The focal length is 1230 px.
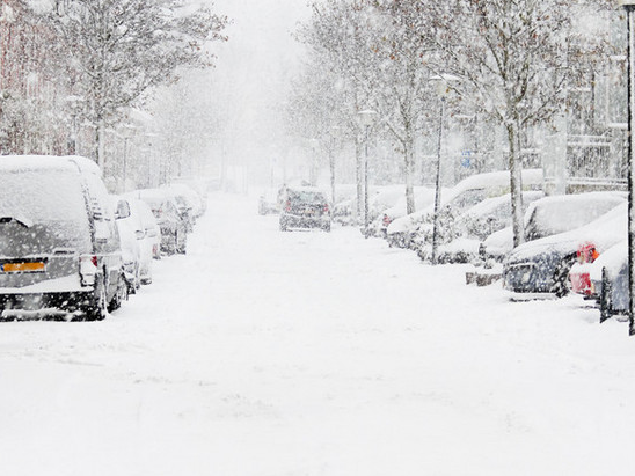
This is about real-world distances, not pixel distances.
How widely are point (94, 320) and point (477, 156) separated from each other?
37.7 m

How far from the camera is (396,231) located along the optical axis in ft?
106

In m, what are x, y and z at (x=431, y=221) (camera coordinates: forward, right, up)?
(30.68, 2.83, 0.40)

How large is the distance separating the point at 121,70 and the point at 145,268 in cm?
1549

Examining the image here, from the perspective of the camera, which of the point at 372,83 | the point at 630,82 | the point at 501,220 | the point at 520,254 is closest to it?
the point at 630,82

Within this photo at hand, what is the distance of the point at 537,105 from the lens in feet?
93.1

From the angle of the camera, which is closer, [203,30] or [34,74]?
[203,30]

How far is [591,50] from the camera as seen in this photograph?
2387 cm

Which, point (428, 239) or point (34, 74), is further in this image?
point (34, 74)

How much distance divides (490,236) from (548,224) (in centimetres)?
514

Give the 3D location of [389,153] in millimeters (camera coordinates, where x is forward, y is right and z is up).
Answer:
(71433, 4187, 4893)

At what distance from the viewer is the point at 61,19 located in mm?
35838

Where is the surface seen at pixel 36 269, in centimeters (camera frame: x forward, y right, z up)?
(1387, -318, -35)

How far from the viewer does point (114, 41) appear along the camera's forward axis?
3450 centimetres

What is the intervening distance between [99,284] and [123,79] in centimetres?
2206

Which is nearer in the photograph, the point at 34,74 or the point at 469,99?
the point at 469,99

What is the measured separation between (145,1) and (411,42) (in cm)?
1129

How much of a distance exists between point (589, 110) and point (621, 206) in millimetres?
15351

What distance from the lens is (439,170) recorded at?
26.7m

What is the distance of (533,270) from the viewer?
1704cm

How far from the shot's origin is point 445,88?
25.8 m

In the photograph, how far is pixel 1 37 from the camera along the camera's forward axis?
4083 centimetres

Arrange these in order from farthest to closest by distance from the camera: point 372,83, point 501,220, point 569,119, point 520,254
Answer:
point 372,83
point 569,119
point 501,220
point 520,254
